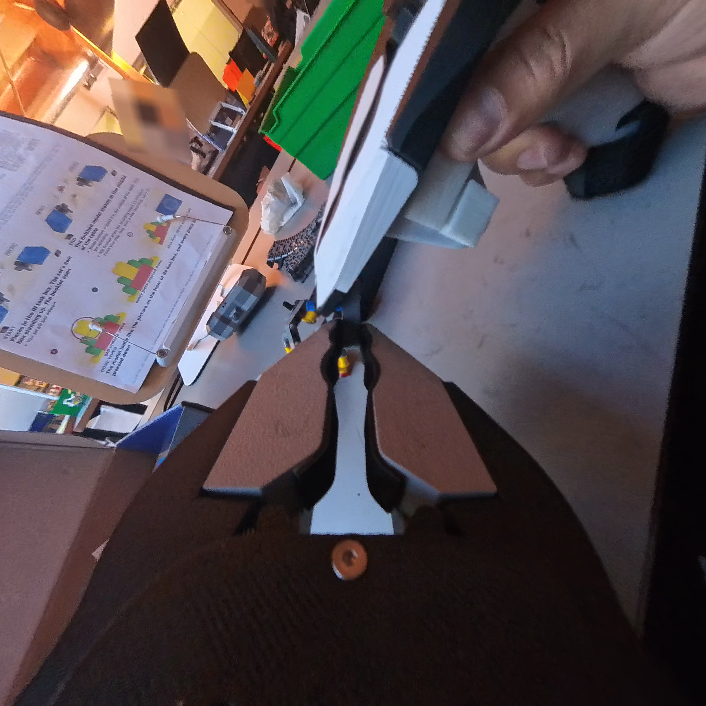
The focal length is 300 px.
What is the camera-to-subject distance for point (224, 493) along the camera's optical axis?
0.064m

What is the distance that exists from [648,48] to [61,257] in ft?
1.750

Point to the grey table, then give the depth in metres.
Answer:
(535,343), 0.140 metres

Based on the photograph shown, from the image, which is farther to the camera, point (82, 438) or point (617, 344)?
point (82, 438)

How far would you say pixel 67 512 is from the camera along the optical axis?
367 millimetres

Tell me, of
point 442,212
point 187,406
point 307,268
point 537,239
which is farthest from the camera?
point 307,268

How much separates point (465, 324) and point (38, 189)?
546mm

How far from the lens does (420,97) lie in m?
0.079

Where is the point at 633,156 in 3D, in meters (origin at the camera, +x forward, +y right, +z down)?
(0.126, 0.119, -0.083)

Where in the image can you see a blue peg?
(339, 312)

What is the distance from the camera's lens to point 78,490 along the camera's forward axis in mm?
380

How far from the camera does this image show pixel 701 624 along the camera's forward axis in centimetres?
8.0

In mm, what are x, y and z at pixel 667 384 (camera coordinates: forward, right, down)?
(104, 110, 11)

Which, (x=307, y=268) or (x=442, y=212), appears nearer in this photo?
(x=442, y=212)

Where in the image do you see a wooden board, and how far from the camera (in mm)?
[237,197], 447 mm

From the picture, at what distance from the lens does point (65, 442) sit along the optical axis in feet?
1.281

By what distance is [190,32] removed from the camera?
186.17 inches

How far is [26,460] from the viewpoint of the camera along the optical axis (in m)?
0.375

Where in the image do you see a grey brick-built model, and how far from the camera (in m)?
[236,309], 0.388 m

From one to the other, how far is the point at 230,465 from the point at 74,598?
1.535 feet

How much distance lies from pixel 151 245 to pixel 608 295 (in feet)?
1.592
